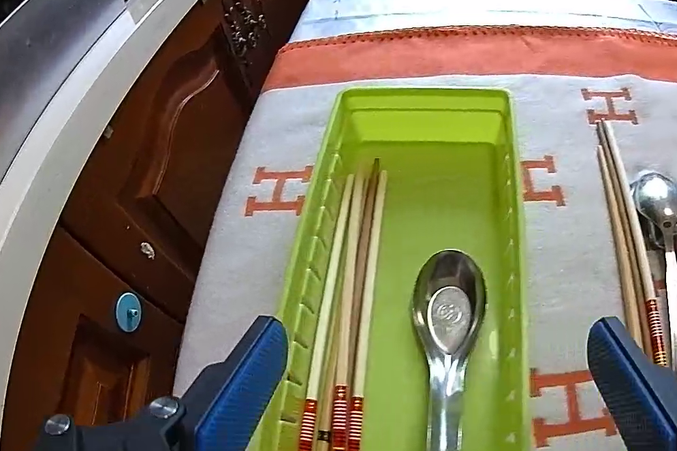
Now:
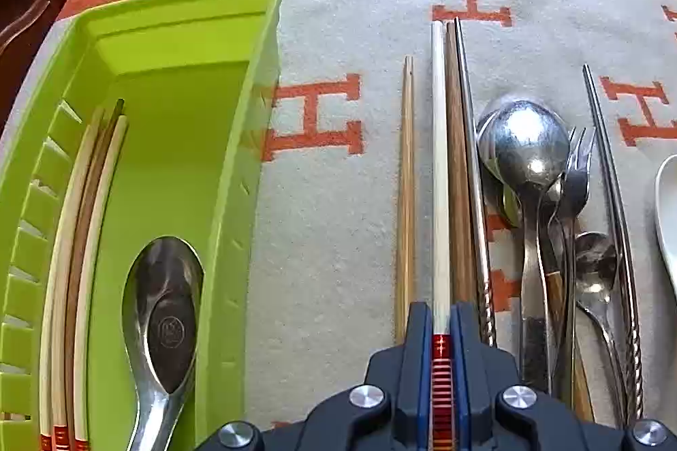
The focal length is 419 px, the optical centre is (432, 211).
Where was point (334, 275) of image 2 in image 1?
[559, 276]
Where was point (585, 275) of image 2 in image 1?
out of view
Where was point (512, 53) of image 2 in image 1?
[641, 142]
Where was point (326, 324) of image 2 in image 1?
[557, 305]
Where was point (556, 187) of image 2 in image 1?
out of view
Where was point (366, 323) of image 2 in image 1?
[583, 304]
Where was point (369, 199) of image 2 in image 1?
[574, 233]
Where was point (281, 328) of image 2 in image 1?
[529, 308]
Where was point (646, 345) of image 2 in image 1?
out of view
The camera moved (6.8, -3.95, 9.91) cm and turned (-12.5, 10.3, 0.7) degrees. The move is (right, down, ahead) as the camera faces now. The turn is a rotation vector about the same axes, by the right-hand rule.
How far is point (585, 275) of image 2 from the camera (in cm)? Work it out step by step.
In image 1: out of view, so can't triangulate
Estimated depth ≈ 15.6 cm
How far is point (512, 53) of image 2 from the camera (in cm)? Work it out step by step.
In image 1: (641, 142)
Lens distortion: too large to triangulate
Estimated depth ≈ 20.7 cm
